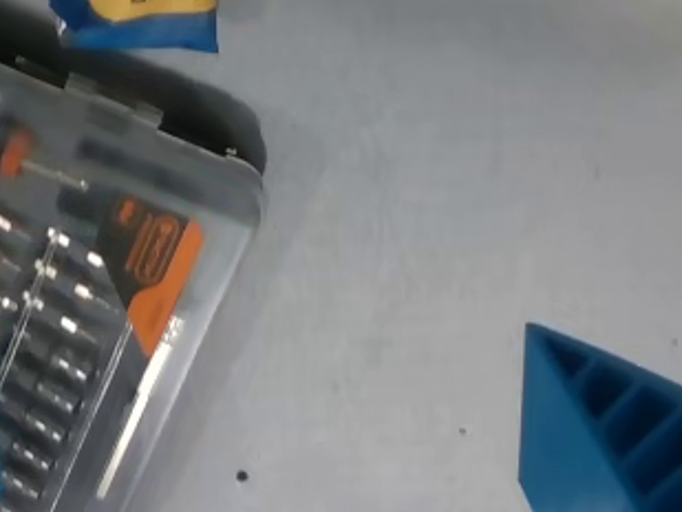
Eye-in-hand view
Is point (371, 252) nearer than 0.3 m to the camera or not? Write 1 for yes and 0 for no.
0
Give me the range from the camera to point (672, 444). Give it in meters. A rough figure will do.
The depth is 0.13 m.
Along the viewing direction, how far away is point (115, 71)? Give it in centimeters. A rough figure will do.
The depth is 35 cm.
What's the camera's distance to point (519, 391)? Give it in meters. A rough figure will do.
Roughly 0.39 m from the viewpoint.
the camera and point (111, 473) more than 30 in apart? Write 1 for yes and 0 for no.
0
